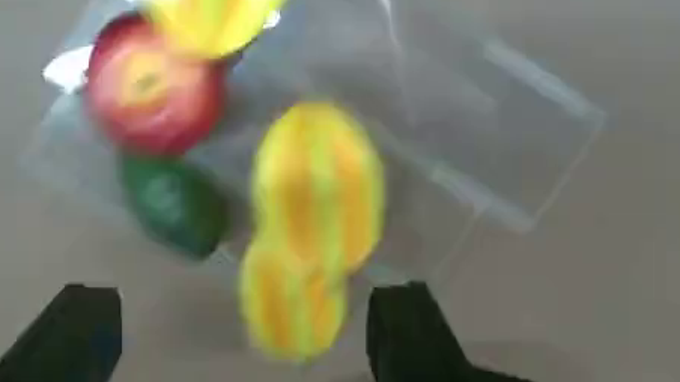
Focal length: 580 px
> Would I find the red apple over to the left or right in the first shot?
Left
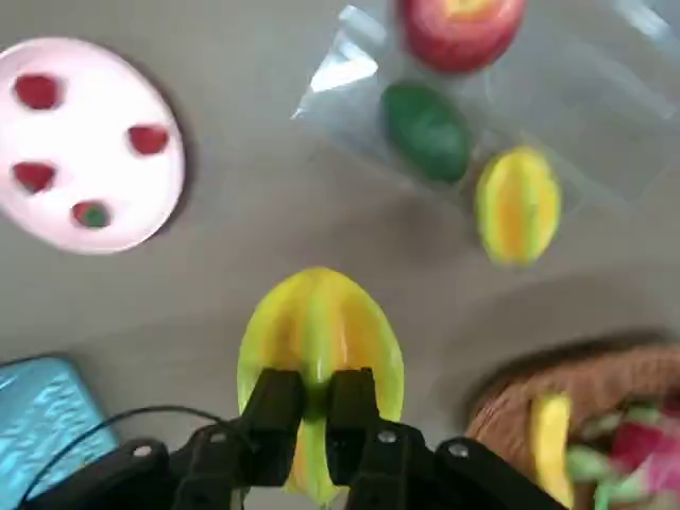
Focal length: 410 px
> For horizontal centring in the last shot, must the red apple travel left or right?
Left
